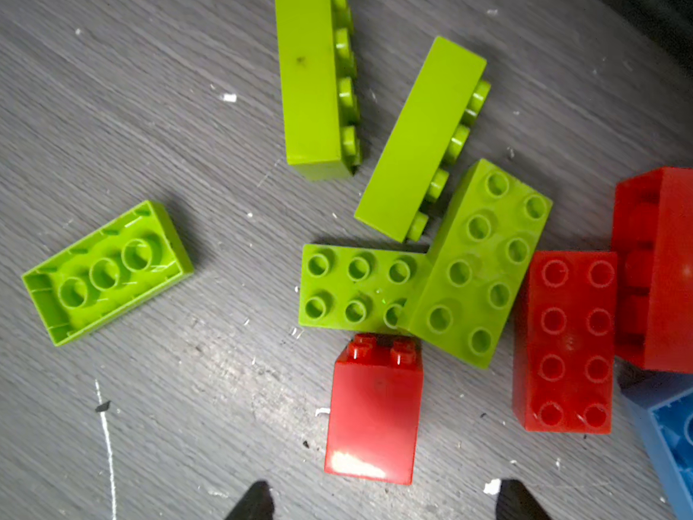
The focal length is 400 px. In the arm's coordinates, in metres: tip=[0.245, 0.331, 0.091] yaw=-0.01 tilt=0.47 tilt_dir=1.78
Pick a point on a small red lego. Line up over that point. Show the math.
Small red lego: pixel (379, 376)
Spot straight below the gripper: (400, 425)
Offset right in the image ~ -0.007 m
Offset up in the image ~ 0.016 m
Image right, in the arm's axes = (cos(yaw), sin(yaw)) = (cos(-0.01), sin(-0.01)) = (1.000, -0.010)
Image up, in the arm's axes = (-sin(yaw), cos(yaw)) = (0.010, 1.000)
Move = offset right * image right + offset up * image up = -0.007 * (1.000, -0.010) + 0.016 * (0.010, 1.000) = (-0.007, 0.016) m
New position = tip + move = (0.245, 0.331) + (-0.007, 0.016) = (0.238, 0.347) m
Distance to move = sqrt((-0.007)**2 + 0.016**2) = 0.017 m
Lined up before the move (within 0.02 m)? 0.017 < 0.02, so yes
